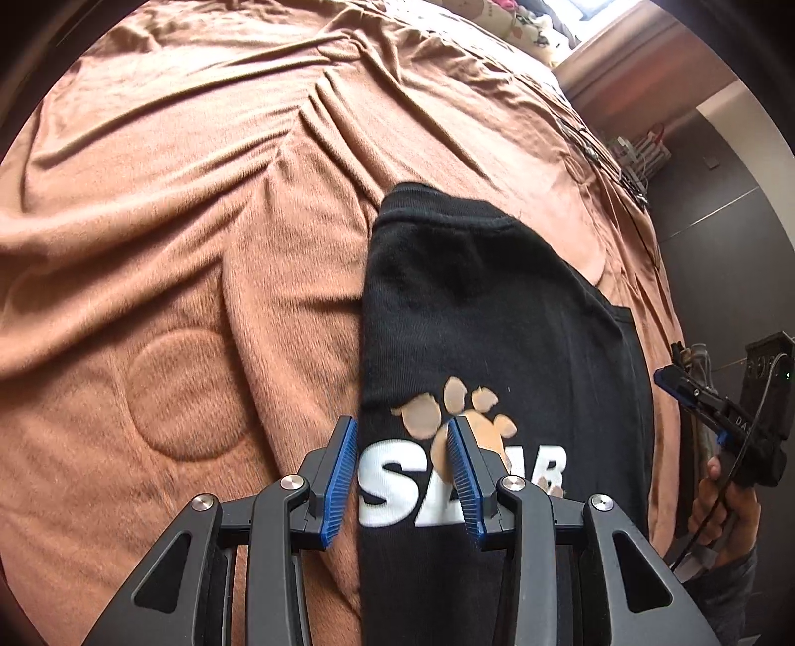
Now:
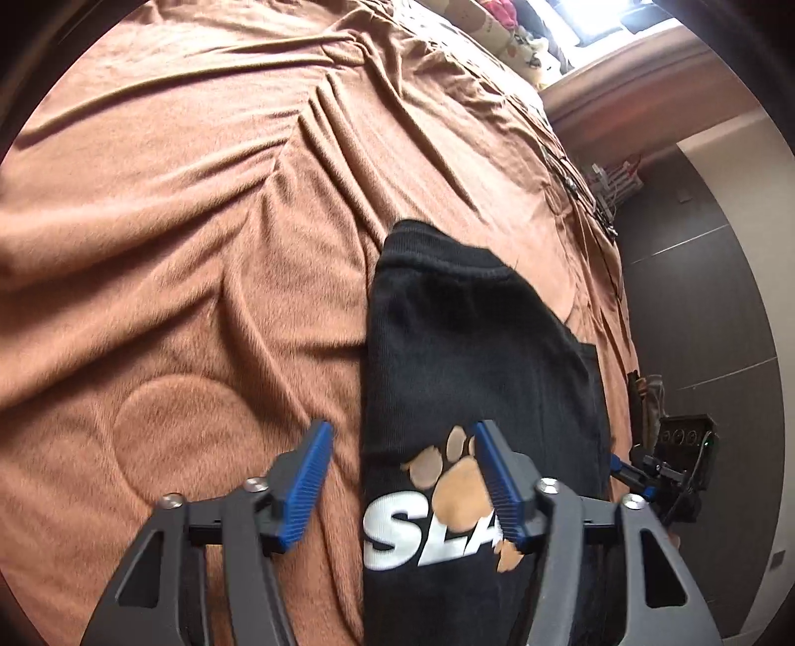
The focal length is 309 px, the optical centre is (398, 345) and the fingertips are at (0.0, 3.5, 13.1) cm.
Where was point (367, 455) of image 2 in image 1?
[362, 403]
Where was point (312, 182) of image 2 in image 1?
[313, 163]
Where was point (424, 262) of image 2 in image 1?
[415, 214]
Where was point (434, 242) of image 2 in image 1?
[427, 197]
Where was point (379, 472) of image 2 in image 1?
[369, 419]
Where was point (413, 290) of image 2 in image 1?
[406, 242]
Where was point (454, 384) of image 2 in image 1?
[457, 335]
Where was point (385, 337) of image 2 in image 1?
[376, 287]
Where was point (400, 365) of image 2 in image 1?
[391, 314]
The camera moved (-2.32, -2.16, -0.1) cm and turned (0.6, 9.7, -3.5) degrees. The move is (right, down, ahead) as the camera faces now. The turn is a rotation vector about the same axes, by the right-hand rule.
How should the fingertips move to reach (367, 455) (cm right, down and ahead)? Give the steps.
Match in image 1: (362, 403)
Lens distortion: small
With the camera's turn undone = (362, 403) rotated by (-0.6, -9.7, 3.5) degrees = (303, 404)
Parallax in x = 303 − 367 = -64 px
Pixels from centre = 303 − 398 = -95 px
Depth = (focal length × move right − pixels from centre × move ahead) / parallax = (309 × (-2.32) − (-95) × (-0.1)) / (-64) = (-716.88 − 9.5) / (-64) = -726.38 / (-64) = 11.3 cm
Right of the camera ≈ -1.2 cm
Down from the camera ≈ 4.2 cm
Offset = (right, down, depth) − fingertips = (-1.2, 4.2, 11.3) − (0.0, 3.5, 13.1) = (-1.2, 0.7, -1.8) cm
Would closing now pinch that exact spot? yes
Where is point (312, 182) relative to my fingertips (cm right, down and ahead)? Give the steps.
Match in image 1: (313, 163)
Lens distortion: large, but it mostly cancels out here
With the camera's turn undone = (313, 163) rotated by (-0.6, -9.7, 3.5) degrees = (266, 150)
Parallax in x = 266 − 312 = -46 px
Pixels from centre = 266 − 398 = -132 px
Depth = (focal length × move right − pixels from centre × move ahead) / parallax = (309 × (-2.32) − (-132) × (-0.1)) / (-46) = (-716.88 − 13.2) / (-46) = -730.08 / (-46) = 15.9 cm
Right of the camera ≈ -5.1 cm
Down from the camera ≈ -9.6 cm
Offset = (right, down, depth) − fingertips = (-5.1, -9.6, 15.9) − (0.0, 3.5, 13.1) = (-5.1, -13.1, 2.8) cm
Would closing now pinch that exact spot? no
